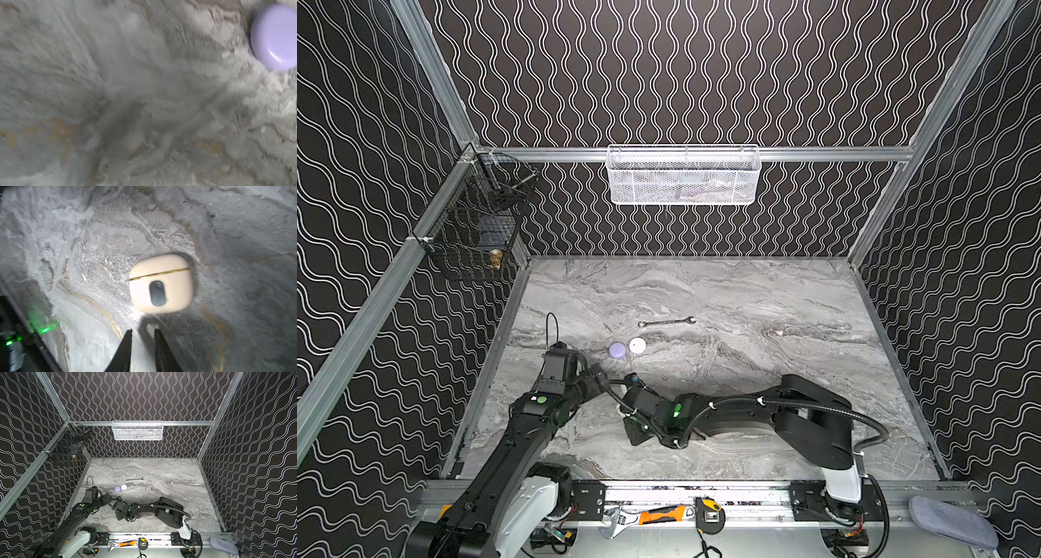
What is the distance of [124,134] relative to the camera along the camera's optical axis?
0.16 m

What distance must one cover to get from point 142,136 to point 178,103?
3.3cm

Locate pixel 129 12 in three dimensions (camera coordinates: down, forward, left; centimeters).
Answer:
(-5.1, 16.9, 1.1)

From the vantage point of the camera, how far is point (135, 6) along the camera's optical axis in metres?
0.17

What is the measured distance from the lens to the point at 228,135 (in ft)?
0.56

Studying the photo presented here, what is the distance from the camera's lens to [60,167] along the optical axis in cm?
15.6

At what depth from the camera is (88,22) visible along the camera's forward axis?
0.542 feet

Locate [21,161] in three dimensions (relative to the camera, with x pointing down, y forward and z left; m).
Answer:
(0.036, 0.154, 0.068)

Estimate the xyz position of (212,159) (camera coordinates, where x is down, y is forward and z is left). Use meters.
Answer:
(0.045, 0.166, -0.047)

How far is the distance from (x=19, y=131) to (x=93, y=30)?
0.07 metres

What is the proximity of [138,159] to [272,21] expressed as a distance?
0.440 feet

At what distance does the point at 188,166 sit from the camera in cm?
16.4

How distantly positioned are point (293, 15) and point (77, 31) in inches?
6.12

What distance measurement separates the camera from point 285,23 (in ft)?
0.53

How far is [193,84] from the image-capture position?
0.17m

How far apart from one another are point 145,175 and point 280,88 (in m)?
0.13

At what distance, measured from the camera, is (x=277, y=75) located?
17.9 cm

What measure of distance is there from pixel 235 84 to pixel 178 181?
80 millimetres
